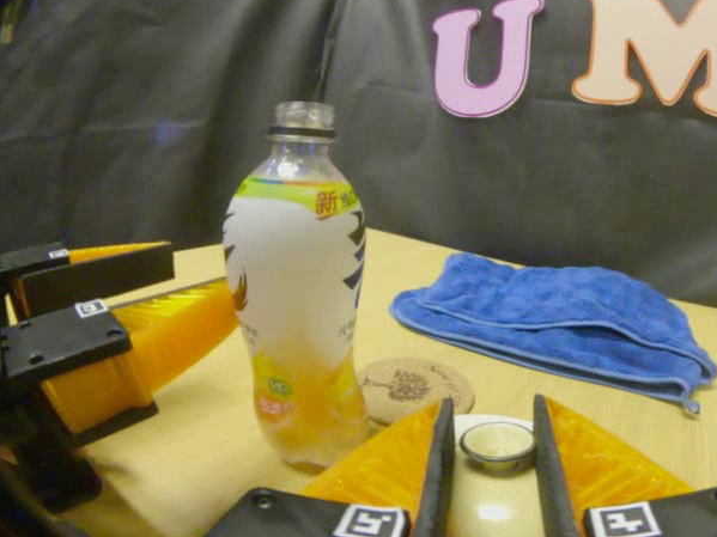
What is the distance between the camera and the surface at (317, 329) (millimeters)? 155 mm
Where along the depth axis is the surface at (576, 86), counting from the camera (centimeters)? 53.8 cm
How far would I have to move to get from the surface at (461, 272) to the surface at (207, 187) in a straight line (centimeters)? 76.2 cm
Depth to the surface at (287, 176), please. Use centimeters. 14.0 cm
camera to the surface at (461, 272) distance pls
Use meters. 0.465 m
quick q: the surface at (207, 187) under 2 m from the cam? Yes
